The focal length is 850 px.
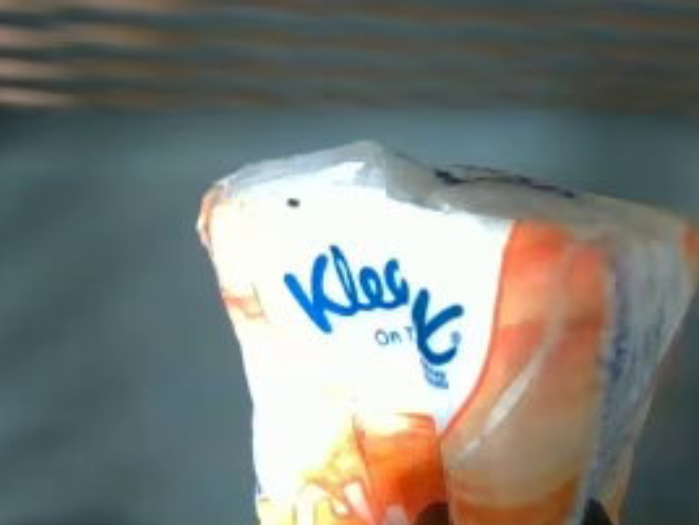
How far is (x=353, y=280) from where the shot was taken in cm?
8.3

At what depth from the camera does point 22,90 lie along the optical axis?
0.28m

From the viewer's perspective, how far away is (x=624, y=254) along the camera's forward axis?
0.07 m

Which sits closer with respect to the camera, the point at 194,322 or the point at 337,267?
the point at 337,267

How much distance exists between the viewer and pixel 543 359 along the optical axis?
2.91 inches

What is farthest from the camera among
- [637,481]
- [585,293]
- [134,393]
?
[637,481]

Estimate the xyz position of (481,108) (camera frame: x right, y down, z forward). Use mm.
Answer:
(51, -59, 320)

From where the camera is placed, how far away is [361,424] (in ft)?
0.28

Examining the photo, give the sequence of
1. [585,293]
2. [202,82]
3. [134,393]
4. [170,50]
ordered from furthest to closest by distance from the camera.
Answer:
[134,393] → [202,82] → [170,50] → [585,293]

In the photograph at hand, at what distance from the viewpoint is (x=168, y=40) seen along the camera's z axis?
0.25 m

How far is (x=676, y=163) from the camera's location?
0.35 meters

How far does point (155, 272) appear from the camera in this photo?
308 mm

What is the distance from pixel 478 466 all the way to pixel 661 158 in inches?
11.78

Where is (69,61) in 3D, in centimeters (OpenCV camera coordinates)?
(-7.9, -5.8, 26.2)

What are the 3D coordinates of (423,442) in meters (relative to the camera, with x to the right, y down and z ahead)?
(0.008, 0.018, 0.084)

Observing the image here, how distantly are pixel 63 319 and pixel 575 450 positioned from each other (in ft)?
0.83

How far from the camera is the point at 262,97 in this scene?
29.8 centimetres

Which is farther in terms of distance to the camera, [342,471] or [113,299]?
[113,299]

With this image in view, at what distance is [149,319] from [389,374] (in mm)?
234

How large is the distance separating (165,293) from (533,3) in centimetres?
15.9

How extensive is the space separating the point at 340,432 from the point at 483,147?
0.836ft

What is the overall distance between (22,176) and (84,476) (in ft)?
0.33

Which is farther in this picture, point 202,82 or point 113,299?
point 113,299
